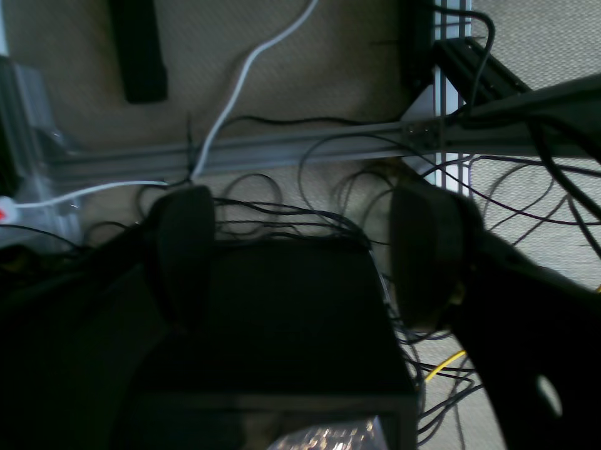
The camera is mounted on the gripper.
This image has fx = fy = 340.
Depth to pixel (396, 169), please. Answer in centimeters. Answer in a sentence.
The camera is separated from pixel (396, 169) by 68.9 cm.
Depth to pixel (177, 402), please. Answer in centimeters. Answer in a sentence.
The camera is separated from pixel (177, 402) by 27.0 cm.
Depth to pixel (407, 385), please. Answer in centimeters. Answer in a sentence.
The camera is separated from pixel (407, 385) by 26.4 cm.
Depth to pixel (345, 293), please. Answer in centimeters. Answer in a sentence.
The camera is separated from pixel (345, 293) by 43.0 cm.
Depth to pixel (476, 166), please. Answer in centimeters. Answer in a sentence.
The camera is separated from pixel (476, 166) by 69.2 cm.
